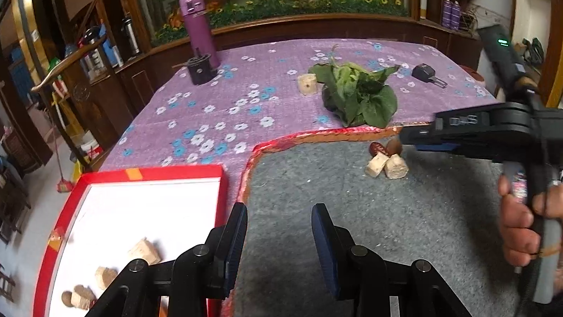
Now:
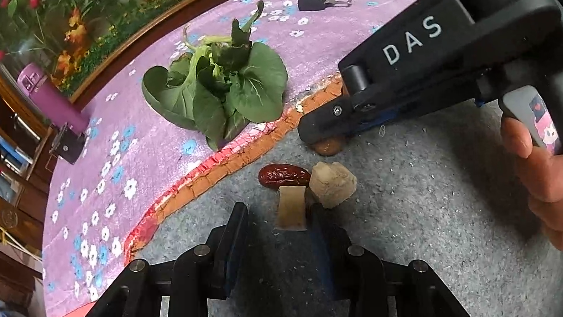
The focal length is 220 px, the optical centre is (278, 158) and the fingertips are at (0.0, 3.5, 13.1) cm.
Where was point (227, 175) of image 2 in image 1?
[347, 140]
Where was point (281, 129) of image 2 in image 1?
[382, 134]
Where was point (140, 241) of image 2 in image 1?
[273, 148]
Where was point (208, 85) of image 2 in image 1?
[349, 92]
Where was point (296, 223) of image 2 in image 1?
[374, 174]
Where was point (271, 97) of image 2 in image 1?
[383, 116]
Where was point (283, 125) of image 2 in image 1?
[383, 132]
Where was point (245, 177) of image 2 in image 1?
[356, 145]
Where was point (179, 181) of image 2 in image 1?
[317, 131]
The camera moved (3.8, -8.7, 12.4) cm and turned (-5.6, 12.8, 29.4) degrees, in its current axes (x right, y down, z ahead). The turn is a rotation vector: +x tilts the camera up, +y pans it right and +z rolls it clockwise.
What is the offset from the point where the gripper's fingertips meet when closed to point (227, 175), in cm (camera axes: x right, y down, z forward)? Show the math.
Match in image 1: (347, 140)
Lens distortion: small
With the camera's turn undone = (347, 140) rotated by (5.6, -12.8, -29.4) degrees = (276, 101)
Disparity in y = 101 - 175 = -74 px
Pixels from centre = 101 - 158 = -57 px
Depth = (focal length * move down - pixels from centre * move ahead) / disparity = (220 * (-8.7) - (-57) * 12.4) / (-74) = (-1914 - (-706.8)) / (-74) = -1207.2 / (-74) = 16.3 cm
Right of the camera = (x - centre x) * depth / focal length = (227 - 278) * 16.3 / 220 = -3.8 cm
Down from the camera = (y - centre y) * depth / focal length = (175 - 158) * 16.3 / 220 = 1.3 cm
Offset = (right, down, depth) - fingertips = (-3.8, 1.3, 16.3) - (0.0, 3.5, 13.1) = (-3.8, -2.2, 3.2) cm
Between the fingers? no
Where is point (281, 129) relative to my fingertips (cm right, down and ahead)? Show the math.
Match in image 1: (382, 134)
Lens distortion: too large to triangulate
Depth by eye: about 16.4 cm
Right of the camera = (x - centre x) * depth / focal length = (281 - 278) * 16.4 / 220 = 0.2 cm
Down from the camera = (y - centre y) * depth / focal length = (129 - 158) * 16.4 / 220 = -2.2 cm
Offset = (right, down, depth) - fingertips = (0.2, -2.2, 16.4) - (0.0, 3.5, 13.1) = (0.2, -5.7, 3.3) cm
Between the fingers? no
